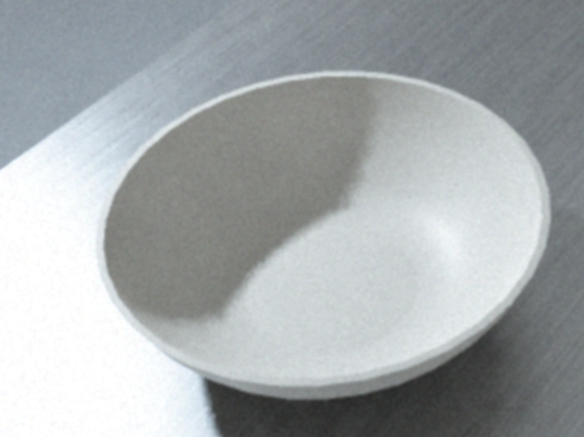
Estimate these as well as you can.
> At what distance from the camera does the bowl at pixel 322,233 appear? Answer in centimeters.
42.3 cm
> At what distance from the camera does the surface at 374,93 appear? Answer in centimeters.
42.8 cm
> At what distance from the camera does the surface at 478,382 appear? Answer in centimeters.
36.4 cm
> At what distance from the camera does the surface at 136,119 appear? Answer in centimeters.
49.9 cm
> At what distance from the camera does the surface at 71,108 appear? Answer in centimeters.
173.6 cm
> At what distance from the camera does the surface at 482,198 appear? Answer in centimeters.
40.0 cm
